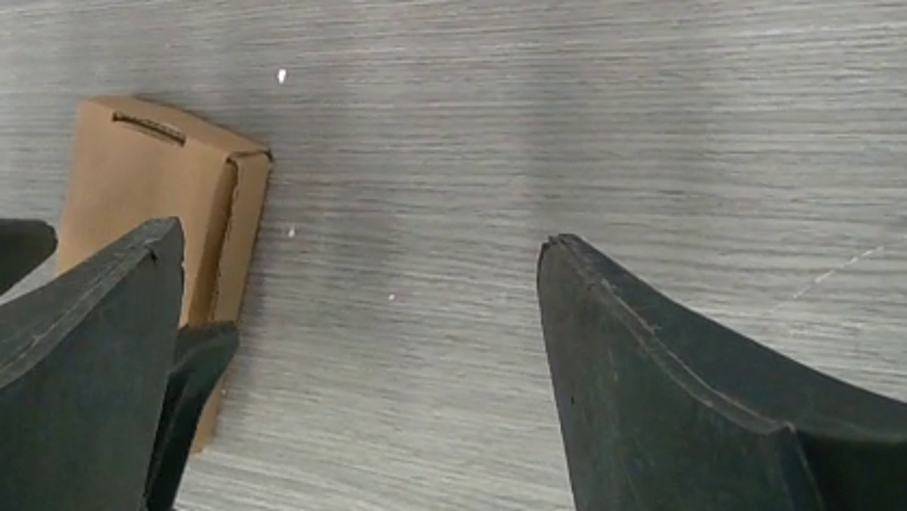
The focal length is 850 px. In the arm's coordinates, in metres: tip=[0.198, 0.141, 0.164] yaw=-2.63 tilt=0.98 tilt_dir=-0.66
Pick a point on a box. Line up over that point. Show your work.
Box: at (146, 159)
Spot straight below the gripper: (597, 202)
Gap right in the picture ≈ -0.170 m
Gap up in the picture ≈ 0.012 m
Picture right, in the arm's axes = (cos(yaw), sin(yaw)) = (cos(-2.63), sin(-2.63)) = (-0.872, -0.490)
Picture up, in the arm's axes = (-sin(yaw), cos(yaw)) = (0.490, -0.872)
Move = gap right · picture right + gap up · picture up = -0.170 · (-0.872, -0.490) + 0.012 · (0.490, -0.872) = (0.154, 0.073) m
Target = tip + move = (0.198, 0.141) + (0.154, 0.073) = (0.352, 0.214) m
Length of the move = √(0.154² + 0.073²) = 0.170 m
Lined up already (within 0.02 m)? 0.170 ≥ 0.02, so no
